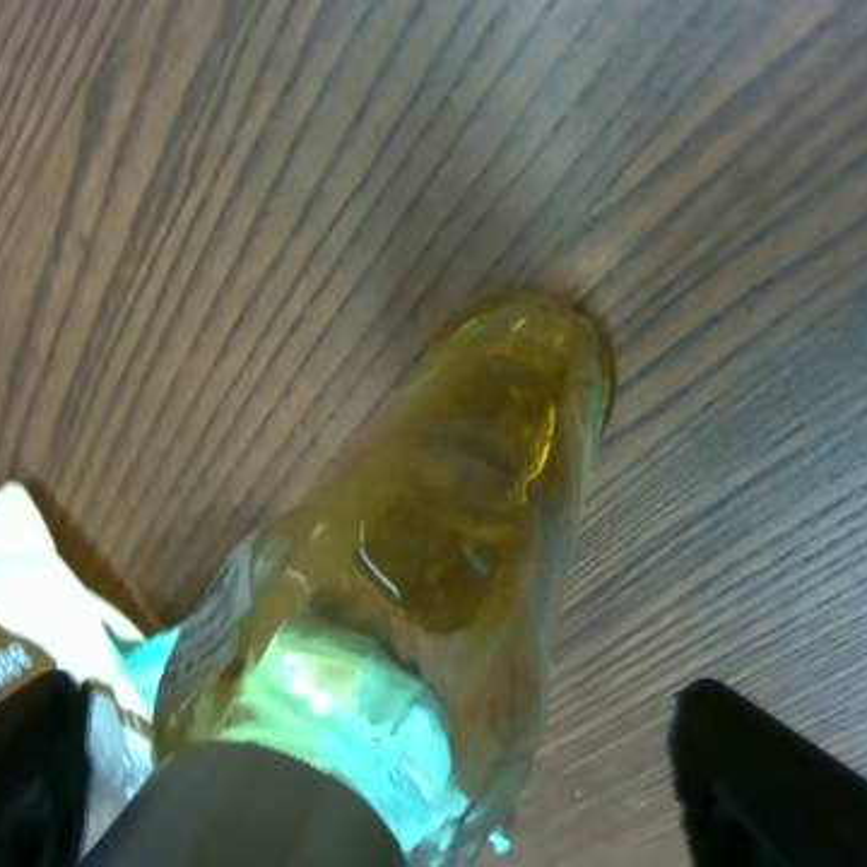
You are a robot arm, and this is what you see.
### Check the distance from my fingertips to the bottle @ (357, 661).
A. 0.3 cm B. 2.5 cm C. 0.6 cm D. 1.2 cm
B

